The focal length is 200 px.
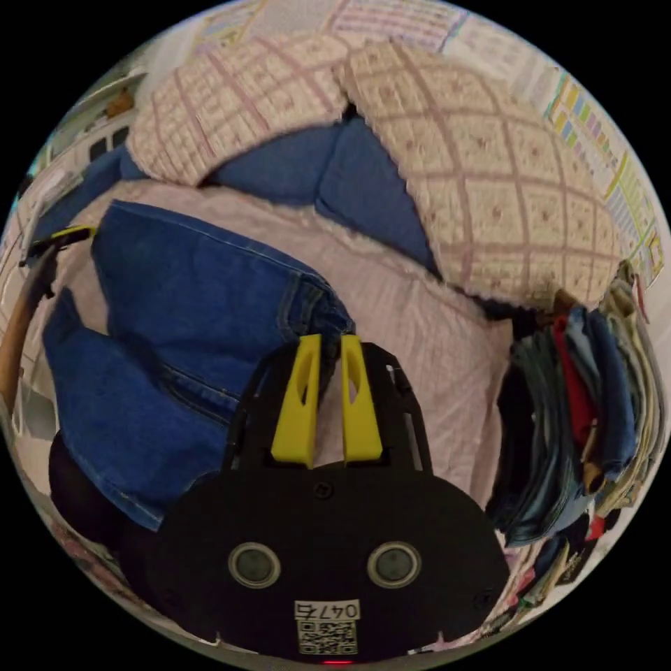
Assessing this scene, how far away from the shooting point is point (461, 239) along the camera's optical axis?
35.9 cm

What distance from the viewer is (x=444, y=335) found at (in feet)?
1.325

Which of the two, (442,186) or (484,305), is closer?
(442,186)

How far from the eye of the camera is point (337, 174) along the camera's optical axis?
39.4 centimetres

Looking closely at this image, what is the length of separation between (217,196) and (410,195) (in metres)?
0.512

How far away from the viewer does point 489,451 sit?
0.286m

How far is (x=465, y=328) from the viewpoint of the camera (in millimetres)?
438

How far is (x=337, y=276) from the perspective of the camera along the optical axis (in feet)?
1.272

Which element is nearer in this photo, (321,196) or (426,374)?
(426,374)

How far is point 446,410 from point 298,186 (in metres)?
0.646

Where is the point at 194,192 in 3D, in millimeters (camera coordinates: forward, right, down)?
(404, -440, -456)

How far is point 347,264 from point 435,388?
314 mm

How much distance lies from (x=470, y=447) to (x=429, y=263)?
0.445 metres

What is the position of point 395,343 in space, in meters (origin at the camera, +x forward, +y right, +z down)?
(0.351, 0.108, 0.006)

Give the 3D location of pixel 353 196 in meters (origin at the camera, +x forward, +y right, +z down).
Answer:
(0.408, 0.042, -0.354)

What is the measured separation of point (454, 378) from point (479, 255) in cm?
29.4

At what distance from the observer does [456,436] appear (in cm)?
30.7

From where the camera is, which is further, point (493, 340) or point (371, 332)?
point (493, 340)

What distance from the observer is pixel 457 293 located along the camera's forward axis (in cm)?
49.8

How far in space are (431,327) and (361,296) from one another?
0.170 meters

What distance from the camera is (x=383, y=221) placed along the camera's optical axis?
41.5 cm
